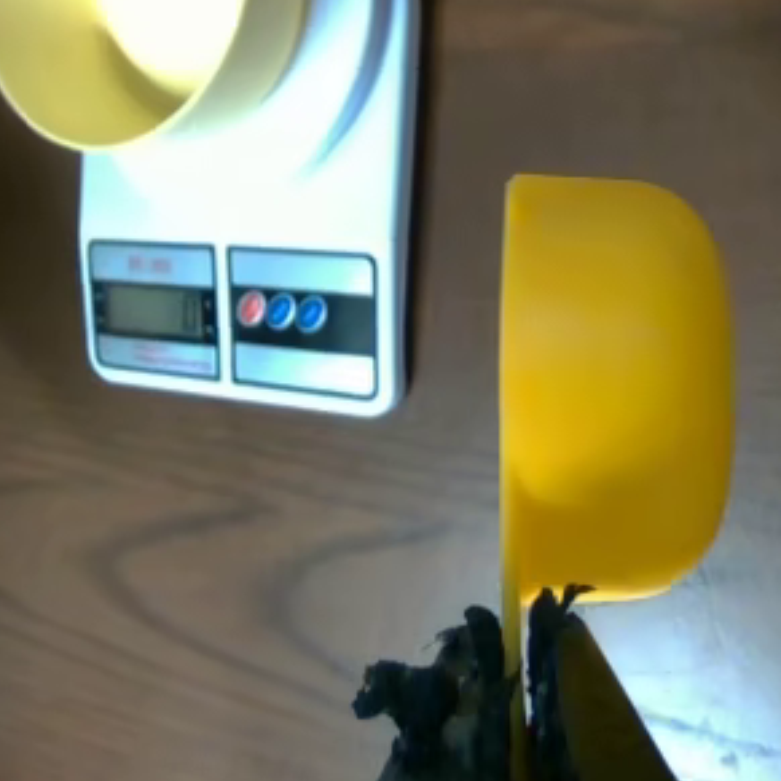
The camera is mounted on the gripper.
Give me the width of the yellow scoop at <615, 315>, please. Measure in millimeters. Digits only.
27

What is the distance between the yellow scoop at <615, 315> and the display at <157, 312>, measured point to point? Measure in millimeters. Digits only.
305

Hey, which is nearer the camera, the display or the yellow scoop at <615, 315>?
yellow scoop

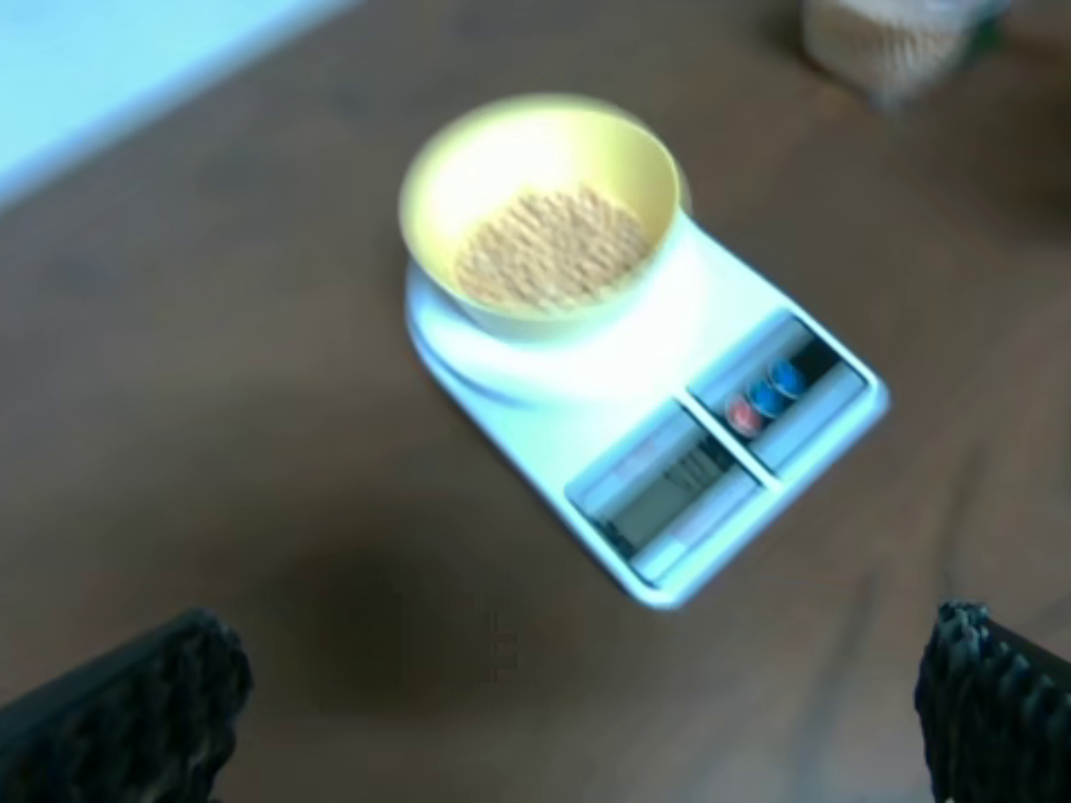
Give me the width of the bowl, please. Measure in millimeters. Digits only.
113

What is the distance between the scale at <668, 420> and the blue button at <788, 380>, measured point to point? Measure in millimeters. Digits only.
59

